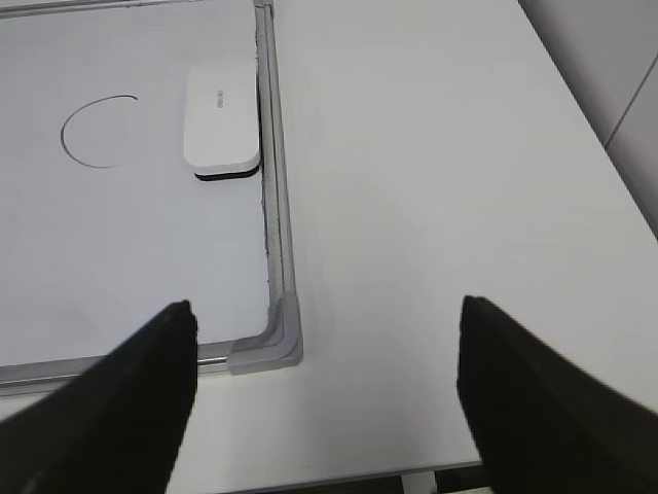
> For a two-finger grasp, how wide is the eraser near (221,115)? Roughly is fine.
around 6 centimetres
